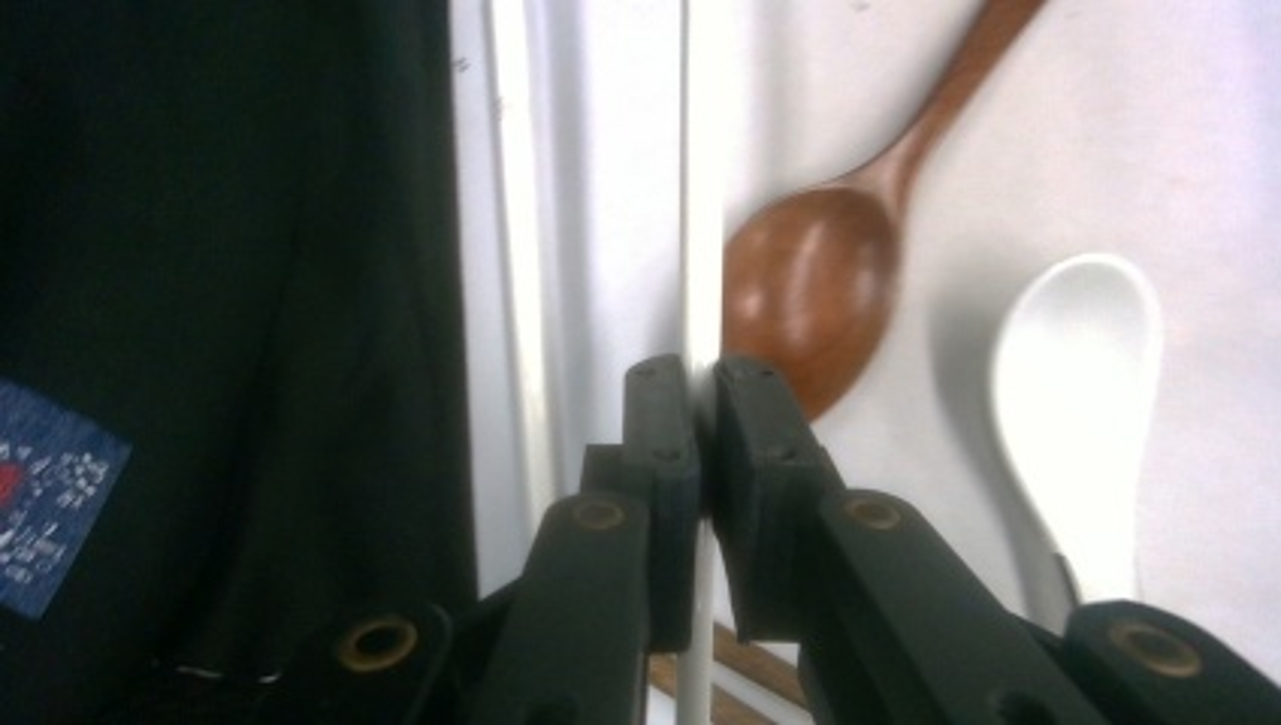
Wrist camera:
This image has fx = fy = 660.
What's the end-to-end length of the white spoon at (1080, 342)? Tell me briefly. 6.7 cm, roughly.
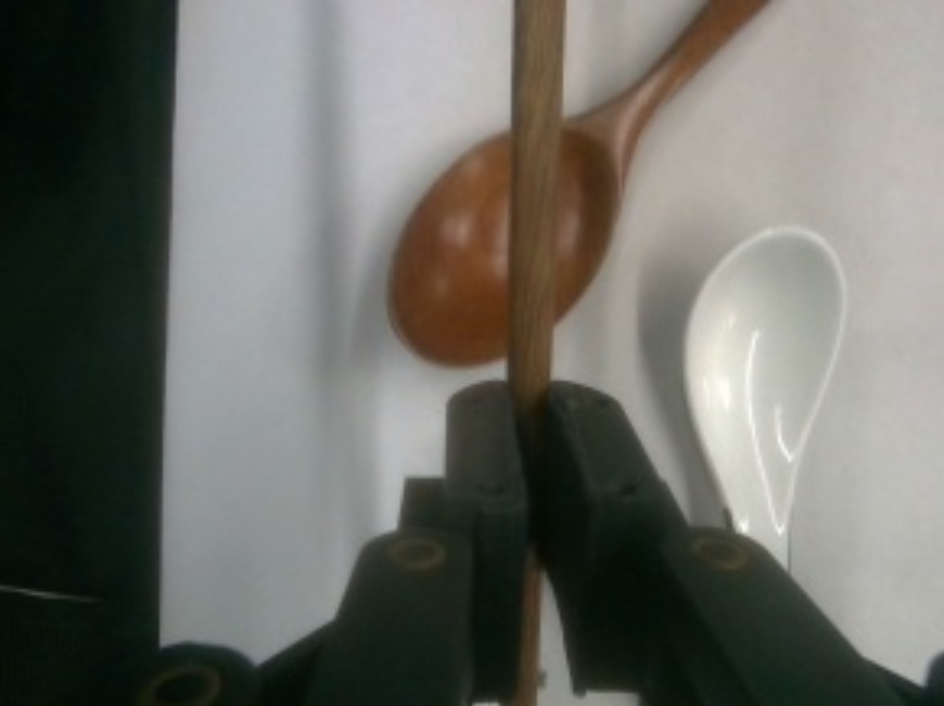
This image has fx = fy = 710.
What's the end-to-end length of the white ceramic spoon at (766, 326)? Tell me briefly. 6.4 cm, roughly.
